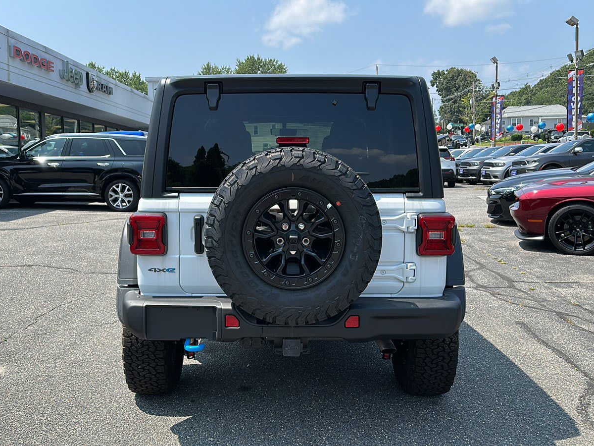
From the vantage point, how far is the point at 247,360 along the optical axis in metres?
4.26

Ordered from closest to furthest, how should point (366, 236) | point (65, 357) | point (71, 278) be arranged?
1. point (366, 236)
2. point (65, 357)
3. point (71, 278)

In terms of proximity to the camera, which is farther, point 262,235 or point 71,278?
point 71,278

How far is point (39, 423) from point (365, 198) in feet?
7.09

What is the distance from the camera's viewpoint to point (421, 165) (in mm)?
3241

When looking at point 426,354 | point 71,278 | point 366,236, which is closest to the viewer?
point 366,236

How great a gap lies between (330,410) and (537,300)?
3526 mm

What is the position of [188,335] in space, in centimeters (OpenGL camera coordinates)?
(-57, -59, -303)

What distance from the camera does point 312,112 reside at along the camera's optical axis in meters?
3.32

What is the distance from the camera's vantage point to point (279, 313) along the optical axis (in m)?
2.83

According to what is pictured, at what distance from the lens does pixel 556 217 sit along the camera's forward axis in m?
8.50

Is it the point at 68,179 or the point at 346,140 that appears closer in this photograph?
the point at 346,140

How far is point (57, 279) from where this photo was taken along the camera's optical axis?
656cm

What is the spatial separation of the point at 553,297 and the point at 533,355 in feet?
6.61

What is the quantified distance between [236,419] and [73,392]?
1099mm

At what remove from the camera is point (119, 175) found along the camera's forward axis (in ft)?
43.3

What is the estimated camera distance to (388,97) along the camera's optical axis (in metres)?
3.31

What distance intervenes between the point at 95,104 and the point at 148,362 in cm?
2195

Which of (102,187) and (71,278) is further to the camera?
(102,187)

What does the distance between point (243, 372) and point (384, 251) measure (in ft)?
4.85

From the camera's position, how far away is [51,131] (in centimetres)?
2293

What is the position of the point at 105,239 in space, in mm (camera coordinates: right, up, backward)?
(-3091, -259, -9270)

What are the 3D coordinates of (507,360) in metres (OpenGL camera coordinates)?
(1.52, -1.00, -4.31)
